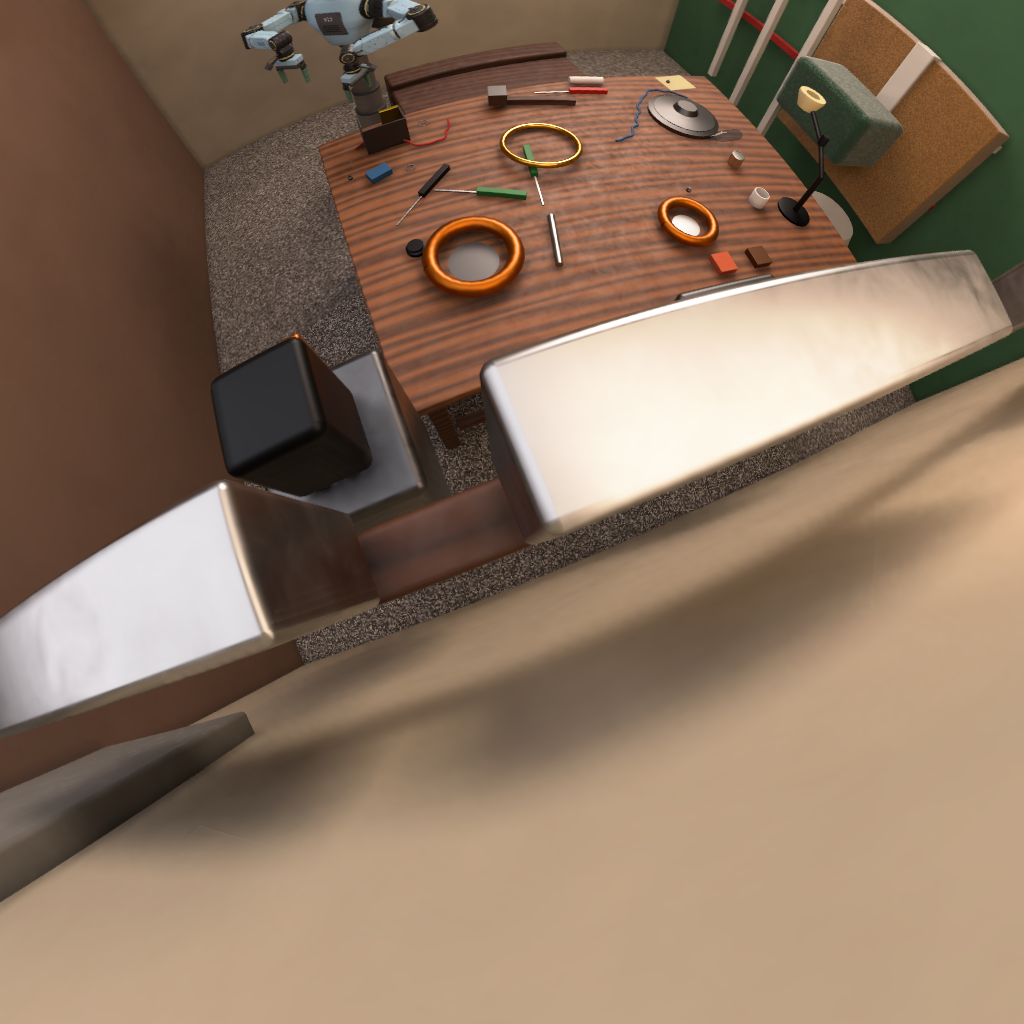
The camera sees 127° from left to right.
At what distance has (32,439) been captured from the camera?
76.5cm

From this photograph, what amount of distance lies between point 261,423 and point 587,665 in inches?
19.60

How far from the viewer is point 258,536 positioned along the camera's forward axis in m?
0.24

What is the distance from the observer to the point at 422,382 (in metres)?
1.32

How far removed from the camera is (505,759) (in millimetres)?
329

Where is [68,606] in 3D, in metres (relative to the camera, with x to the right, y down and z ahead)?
(-0.305, 0.065, 0.209)

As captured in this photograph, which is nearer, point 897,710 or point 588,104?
point 897,710

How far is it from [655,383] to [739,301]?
84 millimetres

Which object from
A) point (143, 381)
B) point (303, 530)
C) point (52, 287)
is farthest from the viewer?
point (143, 381)

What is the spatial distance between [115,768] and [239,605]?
0.62m

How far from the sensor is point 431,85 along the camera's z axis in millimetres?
1786

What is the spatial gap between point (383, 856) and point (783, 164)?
8.475ft

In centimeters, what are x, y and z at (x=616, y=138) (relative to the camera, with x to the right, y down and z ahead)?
(43.1, -154.0, 143.9)

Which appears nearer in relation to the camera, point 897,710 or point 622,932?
point 622,932

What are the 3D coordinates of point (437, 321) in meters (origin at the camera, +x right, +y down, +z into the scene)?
(-0.232, -0.593, 1.344)

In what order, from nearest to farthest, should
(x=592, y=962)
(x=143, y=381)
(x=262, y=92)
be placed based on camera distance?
(x=592, y=962), (x=143, y=381), (x=262, y=92)

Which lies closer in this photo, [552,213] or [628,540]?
[552,213]

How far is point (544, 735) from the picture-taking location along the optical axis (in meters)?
0.35

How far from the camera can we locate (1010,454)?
14.29 inches

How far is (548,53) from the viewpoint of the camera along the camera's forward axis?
1781mm

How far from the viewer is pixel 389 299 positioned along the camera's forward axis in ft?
4.43

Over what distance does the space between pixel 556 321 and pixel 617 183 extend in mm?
703

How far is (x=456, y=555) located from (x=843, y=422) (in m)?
2.64
